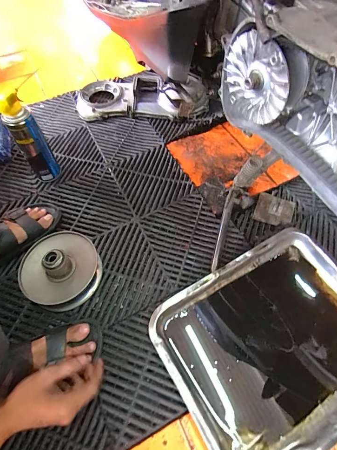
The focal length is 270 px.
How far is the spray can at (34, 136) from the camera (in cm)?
66.6
